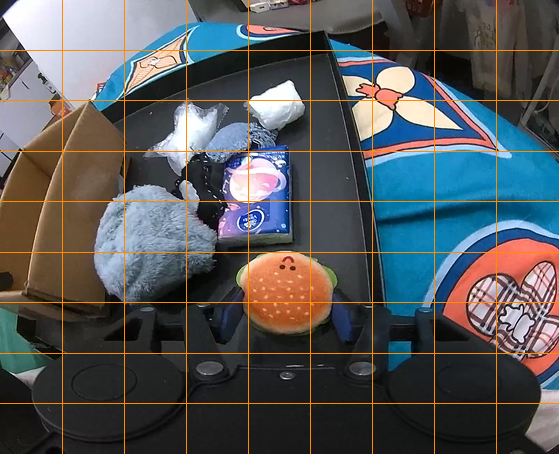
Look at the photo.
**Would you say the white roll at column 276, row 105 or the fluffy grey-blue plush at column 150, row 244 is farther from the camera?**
white roll

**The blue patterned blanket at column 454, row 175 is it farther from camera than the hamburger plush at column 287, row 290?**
Yes.

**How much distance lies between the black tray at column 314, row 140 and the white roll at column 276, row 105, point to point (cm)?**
4

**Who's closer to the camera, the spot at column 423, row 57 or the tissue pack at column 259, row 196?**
tissue pack at column 259, row 196

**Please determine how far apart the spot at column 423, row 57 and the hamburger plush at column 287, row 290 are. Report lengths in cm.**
65

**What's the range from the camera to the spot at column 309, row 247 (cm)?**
17

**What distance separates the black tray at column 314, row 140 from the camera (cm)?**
20

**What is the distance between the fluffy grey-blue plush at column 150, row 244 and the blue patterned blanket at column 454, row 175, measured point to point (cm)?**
21

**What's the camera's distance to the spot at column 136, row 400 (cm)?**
4

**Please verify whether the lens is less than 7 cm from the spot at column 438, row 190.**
No.

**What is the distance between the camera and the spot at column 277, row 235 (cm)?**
16

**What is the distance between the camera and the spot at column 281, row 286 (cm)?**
12

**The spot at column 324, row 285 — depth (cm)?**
12

